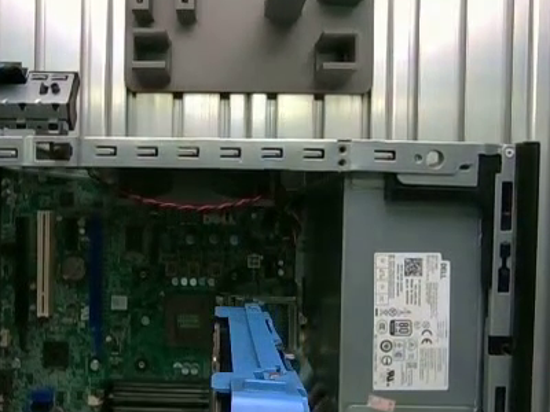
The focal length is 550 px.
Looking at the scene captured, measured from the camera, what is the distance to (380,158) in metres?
0.29

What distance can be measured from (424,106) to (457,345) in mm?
230

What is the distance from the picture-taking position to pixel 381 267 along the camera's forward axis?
12.19 inches

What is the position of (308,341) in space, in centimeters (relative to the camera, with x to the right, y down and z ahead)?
(2.5, 10.4, 41.9)

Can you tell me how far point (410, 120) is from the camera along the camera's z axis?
0.47 m

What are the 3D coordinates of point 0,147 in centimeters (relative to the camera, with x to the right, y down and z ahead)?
(-14.6, -3.1, 27.7)

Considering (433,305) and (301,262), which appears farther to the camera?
(301,262)

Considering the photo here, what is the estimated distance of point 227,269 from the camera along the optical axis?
0.44 m

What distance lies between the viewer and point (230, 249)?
1.448 feet

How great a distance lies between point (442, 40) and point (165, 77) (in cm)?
23.4

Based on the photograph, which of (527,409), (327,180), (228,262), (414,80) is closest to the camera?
(527,409)

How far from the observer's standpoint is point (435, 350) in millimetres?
311

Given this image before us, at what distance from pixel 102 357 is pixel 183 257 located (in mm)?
107

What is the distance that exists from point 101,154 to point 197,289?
186 mm

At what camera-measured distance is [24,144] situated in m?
0.28

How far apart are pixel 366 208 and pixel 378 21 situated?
0.750 ft

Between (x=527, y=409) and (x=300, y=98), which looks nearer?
(x=527, y=409)

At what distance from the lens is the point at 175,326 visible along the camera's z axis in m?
0.44

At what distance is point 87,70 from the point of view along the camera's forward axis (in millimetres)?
450

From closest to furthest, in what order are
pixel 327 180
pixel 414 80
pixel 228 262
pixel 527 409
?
pixel 527 409 < pixel 327 180 < pixel 228 262 < pixel 414 80

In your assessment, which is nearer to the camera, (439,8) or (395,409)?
(395,409)

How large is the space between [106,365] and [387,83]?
33.2cm

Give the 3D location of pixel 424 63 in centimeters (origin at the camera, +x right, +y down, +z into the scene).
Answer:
(12.4, -11.9, 47.5)
